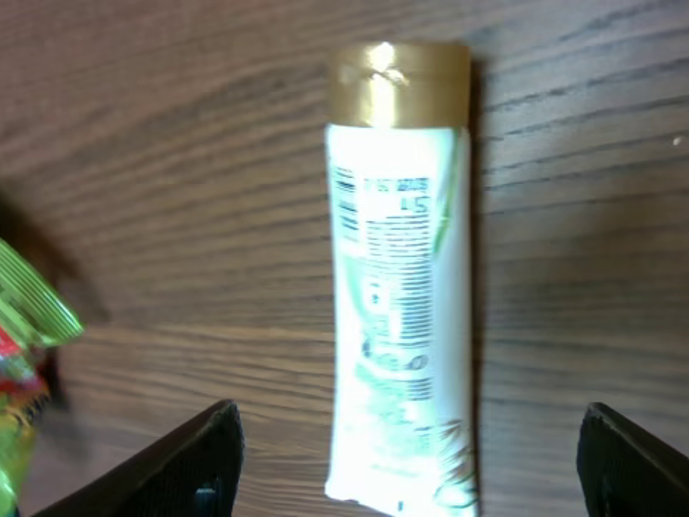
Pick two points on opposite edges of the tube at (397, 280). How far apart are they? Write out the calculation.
Real size ≈ 4.9 cm
Edges: (335, 280), (468, 280)
Size in pixels = 468 − 335 = 133 px
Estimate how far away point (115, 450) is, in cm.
30.1
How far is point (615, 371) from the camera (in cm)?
18.3
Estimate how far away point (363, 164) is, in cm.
15.0
